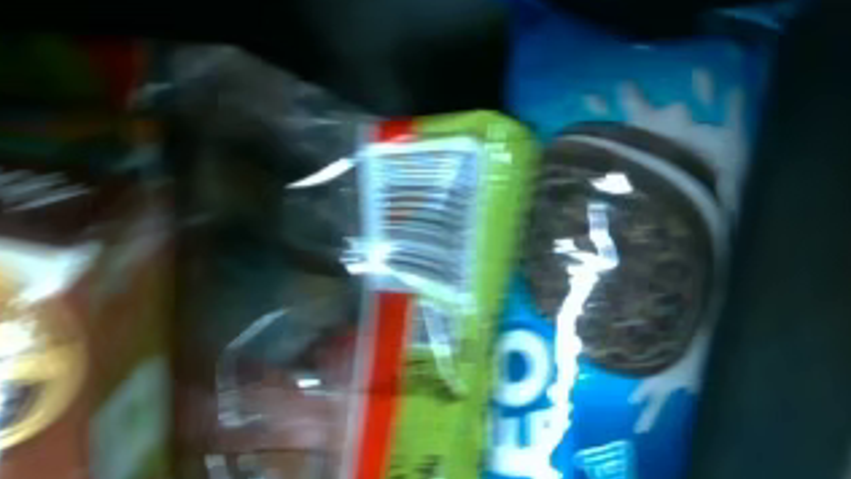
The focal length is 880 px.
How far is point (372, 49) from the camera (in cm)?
17.5
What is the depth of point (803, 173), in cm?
13.1
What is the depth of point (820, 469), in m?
0.126
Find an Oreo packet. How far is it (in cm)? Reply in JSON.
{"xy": [636, 111], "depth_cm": 13.4}
